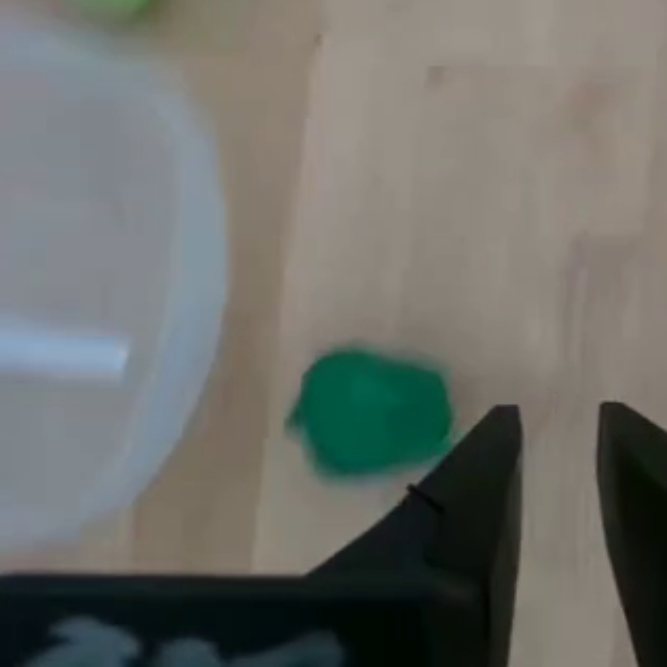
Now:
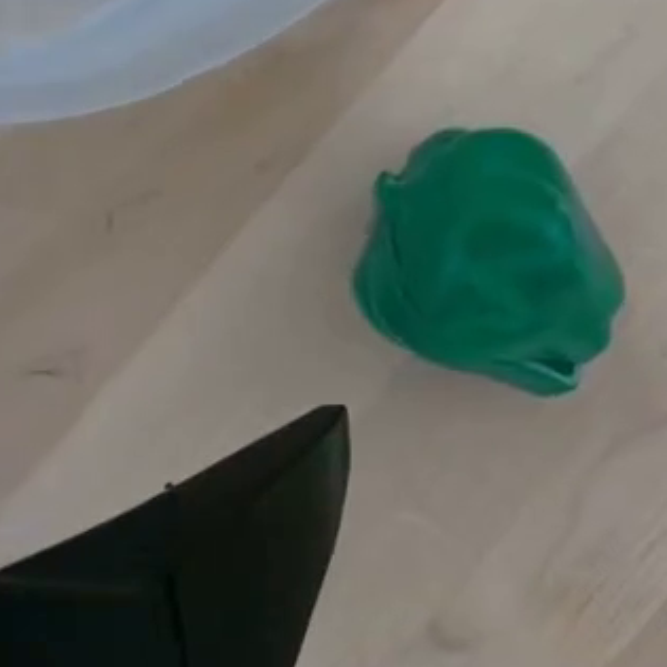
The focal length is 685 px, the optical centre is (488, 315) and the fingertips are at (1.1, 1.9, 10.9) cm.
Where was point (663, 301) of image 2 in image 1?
[494, 359]
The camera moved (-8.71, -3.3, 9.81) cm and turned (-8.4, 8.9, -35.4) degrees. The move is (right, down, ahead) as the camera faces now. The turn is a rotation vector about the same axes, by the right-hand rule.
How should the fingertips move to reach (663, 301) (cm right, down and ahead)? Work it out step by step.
Same point in image 1: (494, 359)
Lens distortion: small
With the camera's turn undone = (494, 359) rotated by (8.4, -8.9, 35.4) degrees = (397, 227)
Disparity in x = 397 - 663 = -266 px
Pixels from centre = 397 - 488 = -91 px
Depth = (focal length × move right - pixels from centre × move ahead) / disparity = (685 × (-8.71) - (-91) × 9.81) / (-266) = (-5966.35 - (-892.71)) / (-266) = -5073.64 / (-266) = 19.1 cm
Right of the camera = (x - centre x) × depth / focal length = (663 - 488) × 19.1 / 685 = 4.9 cm
Down from the camera = (y - centre y) × depth / focal length = (301 - 315) × 19.1 / 685 = -0.4 cm
Offset = (right, down, depth) - fingertips = (4.9, -0.4, 19.1) - (1.1, 1.9, 10.9) = (3.8, -2.3, 8.2) cm
Would closing now pinch that exact spot? no
